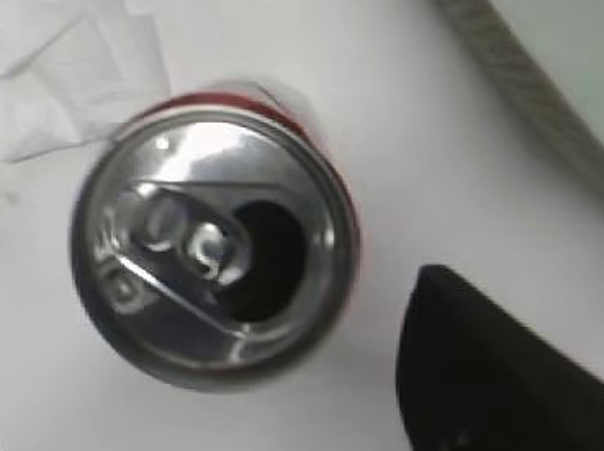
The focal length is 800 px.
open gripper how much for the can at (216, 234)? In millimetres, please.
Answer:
53 mm
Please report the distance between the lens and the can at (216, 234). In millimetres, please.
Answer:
146 mm
